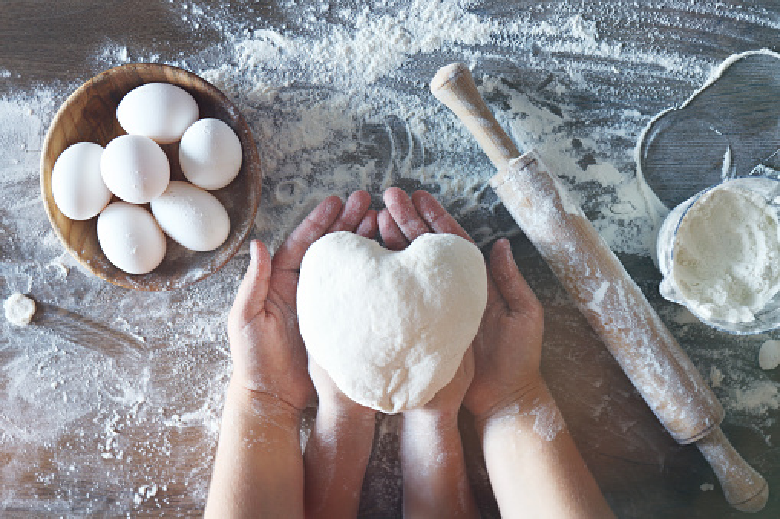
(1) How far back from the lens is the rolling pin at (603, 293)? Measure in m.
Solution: ~0.471 metres
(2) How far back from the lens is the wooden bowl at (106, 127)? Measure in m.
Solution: ~0.497 metres
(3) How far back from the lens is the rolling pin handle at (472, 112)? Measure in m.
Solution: ~0.466 metres
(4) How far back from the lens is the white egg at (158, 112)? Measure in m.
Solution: ~0.461 metres
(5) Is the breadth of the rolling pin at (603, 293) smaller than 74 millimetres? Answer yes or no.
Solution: yes
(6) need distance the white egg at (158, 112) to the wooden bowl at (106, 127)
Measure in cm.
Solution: ~6.3 centimetres
